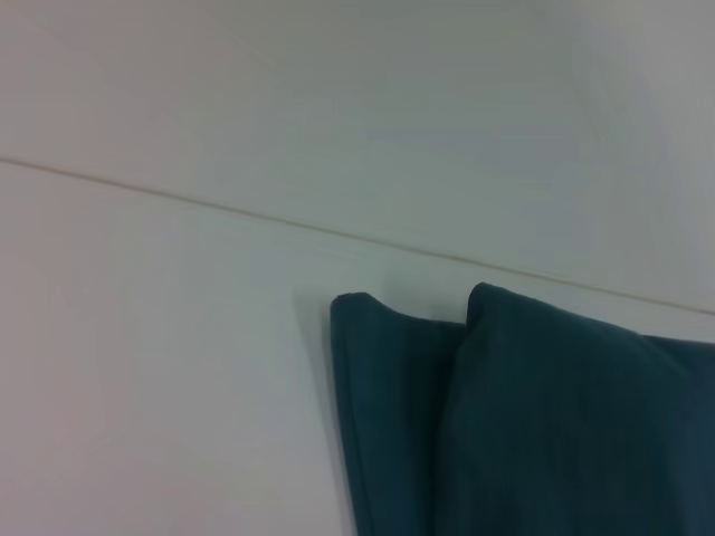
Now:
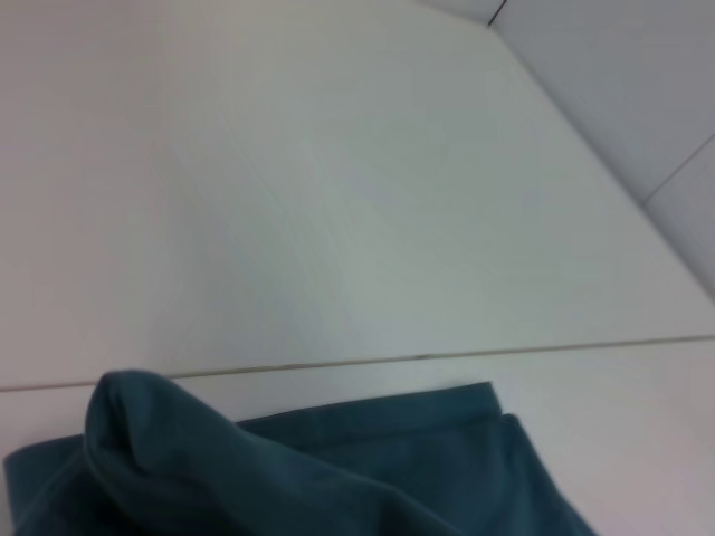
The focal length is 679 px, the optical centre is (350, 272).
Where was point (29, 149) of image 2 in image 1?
[481, 80]
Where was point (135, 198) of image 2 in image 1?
[576, 135]
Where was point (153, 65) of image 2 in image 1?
[570, 35]
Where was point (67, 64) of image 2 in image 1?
[500, 23]
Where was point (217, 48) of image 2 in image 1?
[622, 32]
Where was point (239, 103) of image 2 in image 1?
[652, 77]
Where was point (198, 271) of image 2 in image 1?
[647, 209]
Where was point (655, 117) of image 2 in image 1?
out of view
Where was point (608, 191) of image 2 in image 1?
out of view
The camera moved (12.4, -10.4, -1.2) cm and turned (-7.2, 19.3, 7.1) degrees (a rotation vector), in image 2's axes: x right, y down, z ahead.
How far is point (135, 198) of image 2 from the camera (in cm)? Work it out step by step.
In image 1: (576, 135)
Lens distortion: small
Corrected for the turn = (576, 135) rotated by (7.2, -19.3, -7.1) degrees = (320, 39)
Parallax in x = 320 − 135 = 185 px
Pixels from centre = 320 − 350 = -30 px
Depth = (focal length × move right − pixels from centre × move ahead) ÷ parallax = (679 × 12.4 − (-30) × (-1.2)) ÷ 185 = (8419.6 − 36) ÷ 185 = 8383.6 ÷ 185 = 45.3 cm
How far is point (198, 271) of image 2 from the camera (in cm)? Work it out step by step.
In image 1: (647, 209)
Lens distortion: small
Corrected for the turn = (647, 209) rotated by (7.2, -19.3, -7.1) degrees = (391, 109)
Parallax in x = 391 − 198 = 193 px
Pixels from centre = 391 − 350 = 41 px
Depth = (focal length × move right − pixels from centre × move ahead) ÷ parallax = (679 × 12.4 − 41 × (-1.2)) ÷ 193 = (8419.6 − (-49.2)) ÷ 193 = 8468.8 ÷ 193 = 43.9 cm
